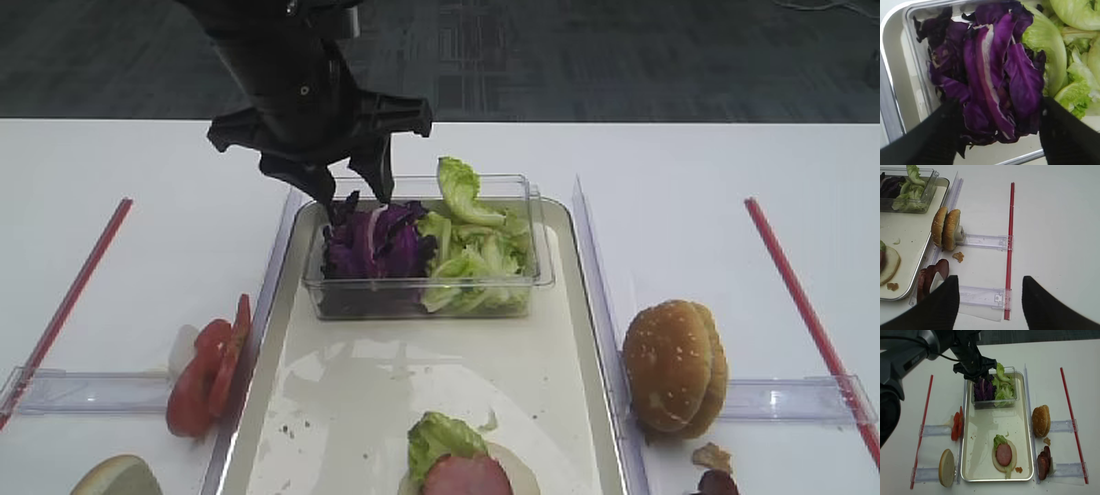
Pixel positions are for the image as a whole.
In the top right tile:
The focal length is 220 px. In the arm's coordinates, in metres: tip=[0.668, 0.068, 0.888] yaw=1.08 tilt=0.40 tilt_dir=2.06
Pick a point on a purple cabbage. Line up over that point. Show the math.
Purple cabbage: at (994, 77)
Spot straight below the gripper: (984, 94)
Offset right in the image ≈ 0.009 m
Offset up in the image ≈ 0.013 m
Image right, in the arm's axes = (cos(yaw), sin(yaw)) = (cos(1.08), sin(1.08)) = (0.471, 0.882)
Image up, in the arm's axes = (-sin(yaw), cos(yaw)) = (-0.882, 0.471)
Move = offset right * image right + offset up * image up = 0.009 * (0.471, 0.882) + 0.013 * (-0.882, 0.471) = (-0.007, 0.014) m
New position = tip + move = (0.668, 0.068) + (-0.007, 0.014) = (0.661, 0.082) m
Distance to move = sqrt((-0.007)^2 + 0.014^2) = 0.016 m
Already lined up (within 0.02 m)? 0.016 < 0.02, so yes
